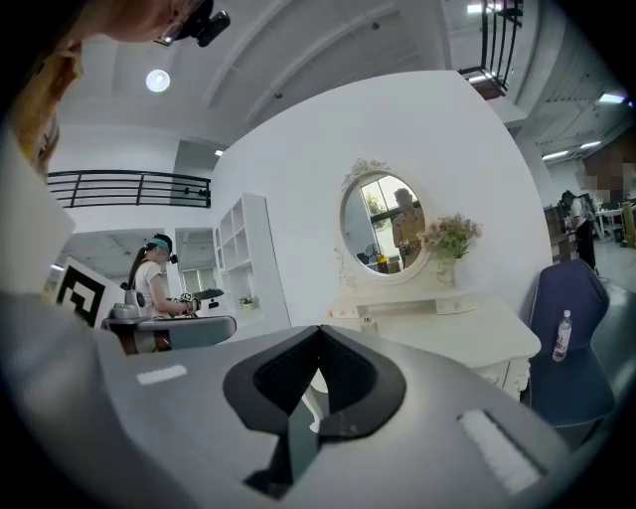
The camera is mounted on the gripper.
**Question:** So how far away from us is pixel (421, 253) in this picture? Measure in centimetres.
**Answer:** Close to 62.3 cm.

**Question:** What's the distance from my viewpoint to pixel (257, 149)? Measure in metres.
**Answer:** Somewhere near 1.521 m.

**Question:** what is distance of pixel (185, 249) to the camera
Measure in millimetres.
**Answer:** 3447 mm.

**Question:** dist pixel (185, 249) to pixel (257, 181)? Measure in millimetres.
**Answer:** Straight line: 3750 mm.

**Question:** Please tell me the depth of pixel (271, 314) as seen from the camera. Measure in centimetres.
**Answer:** Maybe 120.7 cm.

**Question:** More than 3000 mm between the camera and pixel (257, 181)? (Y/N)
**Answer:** N.

